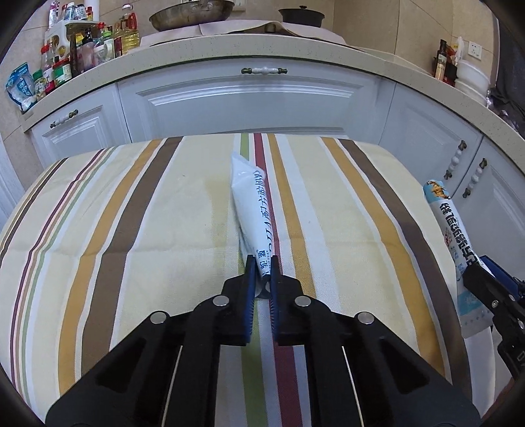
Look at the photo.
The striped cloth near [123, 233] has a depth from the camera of 0.16 meters.
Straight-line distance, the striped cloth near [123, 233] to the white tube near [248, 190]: 0.13 meters.
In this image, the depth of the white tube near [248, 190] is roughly 0.16 meters.
